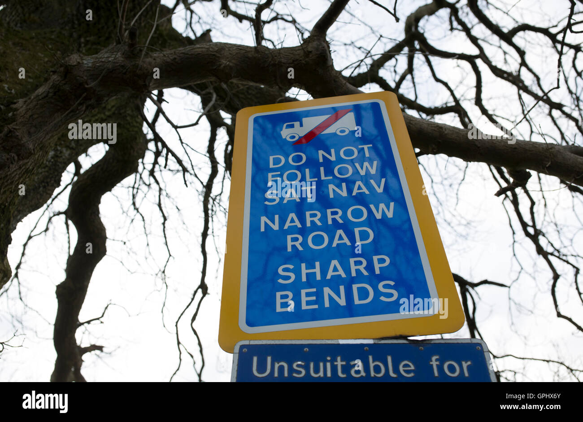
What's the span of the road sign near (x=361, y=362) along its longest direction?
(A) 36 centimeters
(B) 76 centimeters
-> B
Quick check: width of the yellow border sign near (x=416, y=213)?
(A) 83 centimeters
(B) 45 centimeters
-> A
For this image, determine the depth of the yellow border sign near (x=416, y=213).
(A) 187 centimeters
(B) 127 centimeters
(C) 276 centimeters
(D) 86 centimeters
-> A
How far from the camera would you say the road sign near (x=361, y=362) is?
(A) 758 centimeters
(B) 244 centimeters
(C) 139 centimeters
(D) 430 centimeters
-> C
